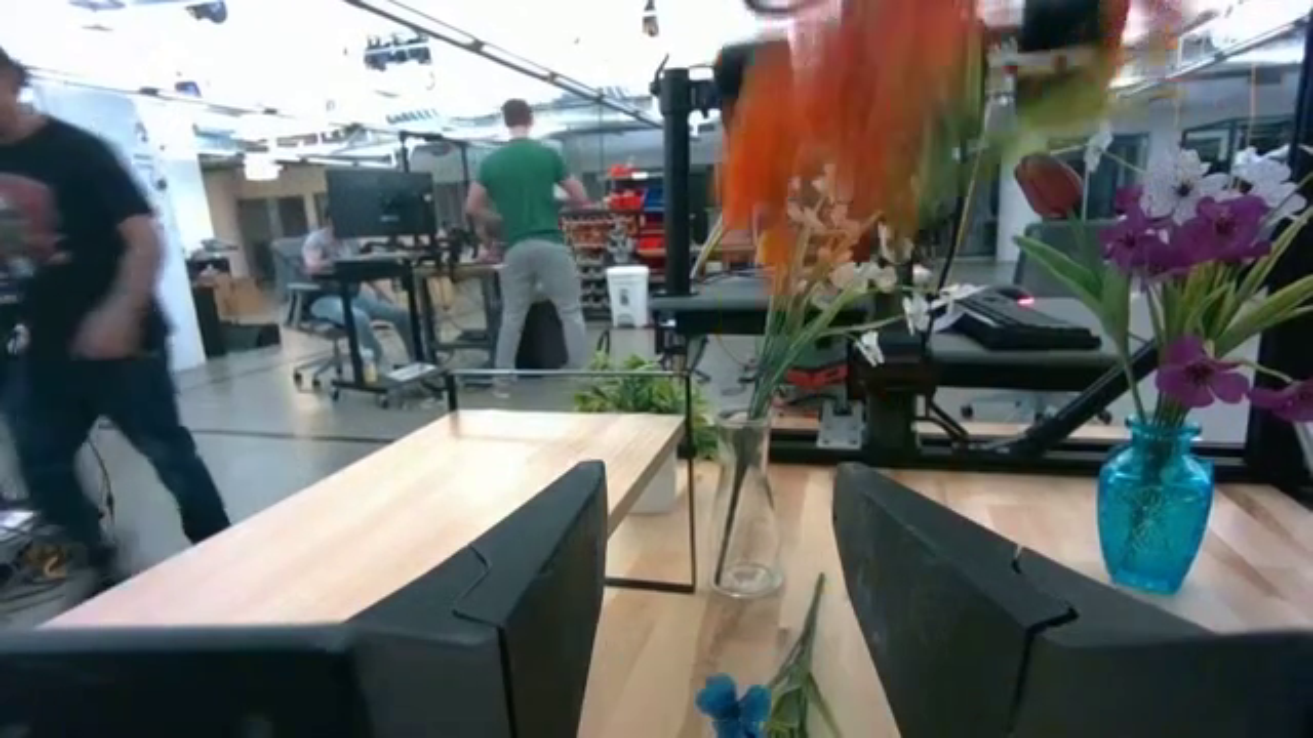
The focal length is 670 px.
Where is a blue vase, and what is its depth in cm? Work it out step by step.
Pixel: (1156, 482)
Edges: (1148, 588), (1160, 424)
Span in the image = sqrt((1160 - 1148)**2 + (588 - 424)**2) = 164 px
Physical span ~ 12.9 cm
Depth = focal length * physical span / span in the image = 670 * 12.9 / 164 = 52.7 cm
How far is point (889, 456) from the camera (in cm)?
78.0
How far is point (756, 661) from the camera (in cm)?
43.7
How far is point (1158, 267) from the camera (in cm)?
42.9
